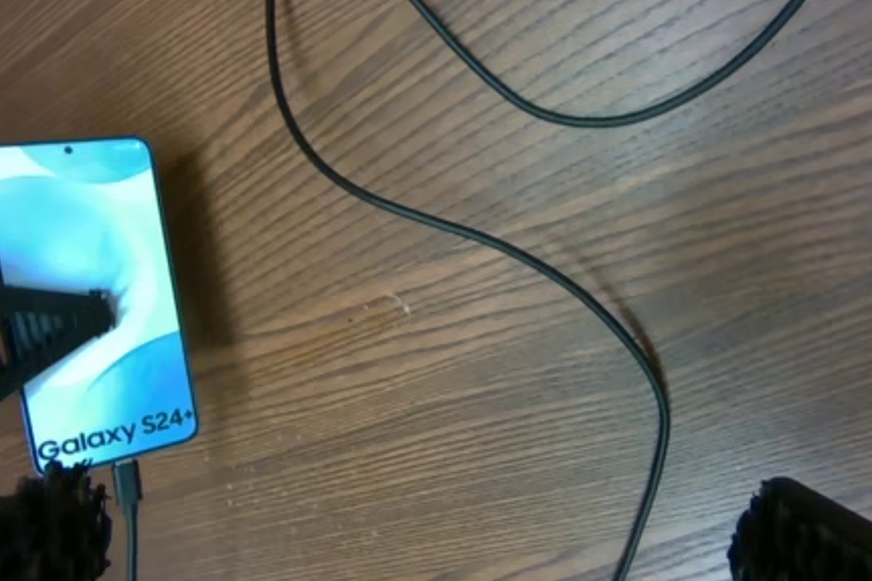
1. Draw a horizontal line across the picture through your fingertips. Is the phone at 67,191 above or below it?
In the picture, the phone at 67,191 is above the fingertips.
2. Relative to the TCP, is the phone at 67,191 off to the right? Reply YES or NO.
NO
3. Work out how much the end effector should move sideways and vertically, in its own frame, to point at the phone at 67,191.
Move the gripper 17.6 cm to the left and 2.4 cm down.
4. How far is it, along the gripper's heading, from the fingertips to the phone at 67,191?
Still 22.3 cm.
